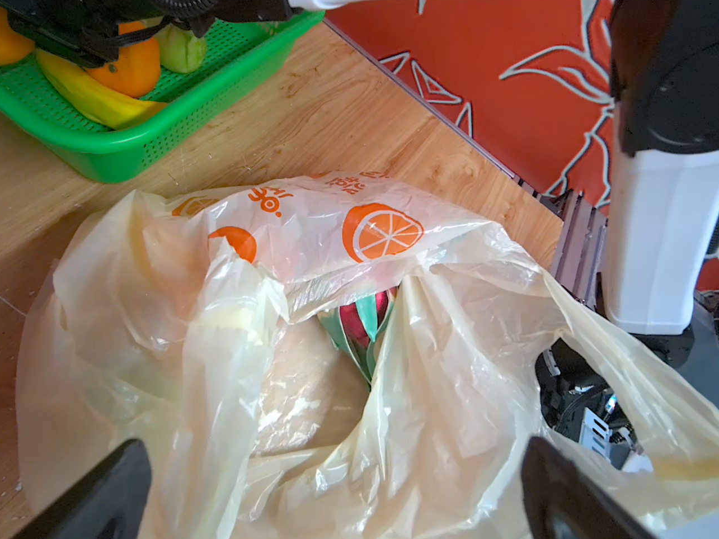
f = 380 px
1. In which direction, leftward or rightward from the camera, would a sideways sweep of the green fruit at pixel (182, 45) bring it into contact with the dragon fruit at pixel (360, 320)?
rightward
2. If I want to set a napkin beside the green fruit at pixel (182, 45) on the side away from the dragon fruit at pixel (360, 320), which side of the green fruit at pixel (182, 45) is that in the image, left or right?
left
